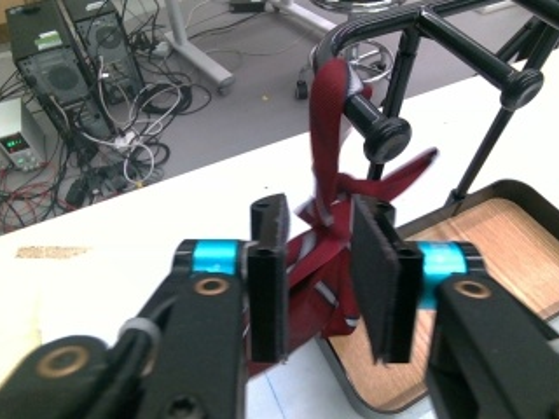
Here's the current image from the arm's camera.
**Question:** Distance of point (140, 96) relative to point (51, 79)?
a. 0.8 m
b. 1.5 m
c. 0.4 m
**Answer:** c. 0.4 m

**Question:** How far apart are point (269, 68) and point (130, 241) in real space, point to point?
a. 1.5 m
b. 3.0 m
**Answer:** a. 1.5 m

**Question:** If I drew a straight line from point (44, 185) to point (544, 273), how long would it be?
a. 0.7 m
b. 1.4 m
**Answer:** b. 1.4 m

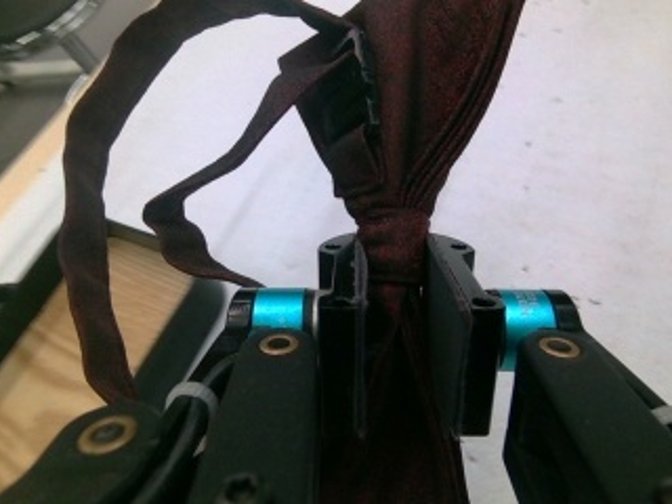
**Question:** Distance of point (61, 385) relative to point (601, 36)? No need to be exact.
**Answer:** 0.3 m

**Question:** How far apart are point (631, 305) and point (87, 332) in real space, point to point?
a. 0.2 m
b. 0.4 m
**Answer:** a. 0.2 m

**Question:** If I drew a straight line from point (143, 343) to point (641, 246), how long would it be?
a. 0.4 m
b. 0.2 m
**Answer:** b. 0.2 m

